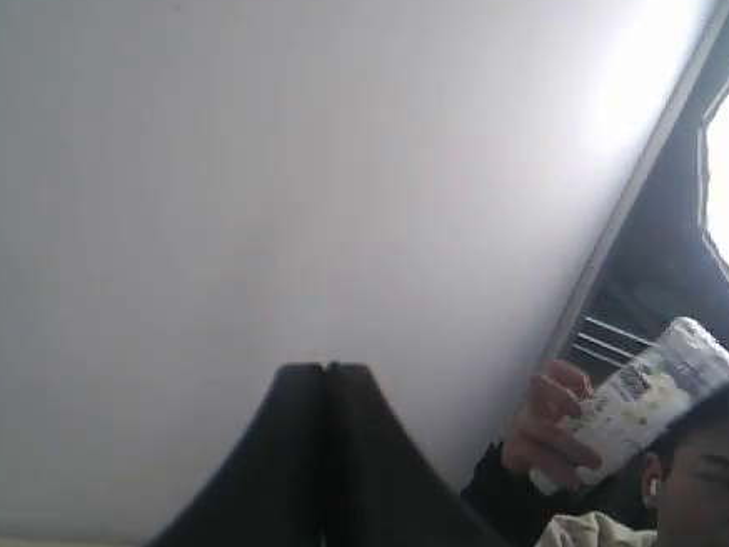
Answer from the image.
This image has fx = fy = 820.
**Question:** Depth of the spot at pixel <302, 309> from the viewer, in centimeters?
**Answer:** roughly 92.9 centimeters

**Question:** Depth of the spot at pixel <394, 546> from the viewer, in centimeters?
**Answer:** roughly 7.5 centimeters

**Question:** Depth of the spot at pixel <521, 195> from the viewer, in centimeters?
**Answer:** roughly 110.9 centimeters

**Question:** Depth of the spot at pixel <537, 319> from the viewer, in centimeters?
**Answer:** roughly 127.6 centimeters

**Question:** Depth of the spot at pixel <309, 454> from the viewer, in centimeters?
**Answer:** roughly 9.3 centimeters

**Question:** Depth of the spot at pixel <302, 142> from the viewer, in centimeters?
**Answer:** roughly 82.1 centimeters

